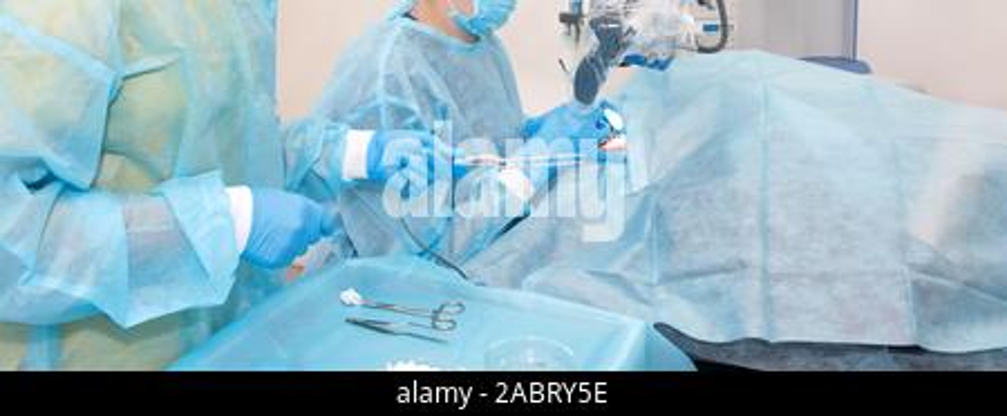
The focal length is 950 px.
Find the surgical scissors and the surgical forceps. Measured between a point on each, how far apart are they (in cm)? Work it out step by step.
Surgical scissors: at (433, 314), depth ~ 126.9 cm
Surgical forceps: at (392, 329), depth ~ 122.0 cm
Gap in the image plane ~ 5.0 cm
Depth gap = 126.9 - 122.0 = 4.9 cm
Straight-line distance = sqrt(gap in the image plane**2 + depth gap**2) = sqrt(5.0**2 + 4.9**2) = 7.0 cm
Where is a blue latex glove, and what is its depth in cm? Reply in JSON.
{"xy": [285, 229], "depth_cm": 124.5}
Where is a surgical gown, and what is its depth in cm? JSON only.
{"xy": [430, 104], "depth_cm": 177.6}
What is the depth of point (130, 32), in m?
1.164
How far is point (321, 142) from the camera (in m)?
1.590
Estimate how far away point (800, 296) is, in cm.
129.1
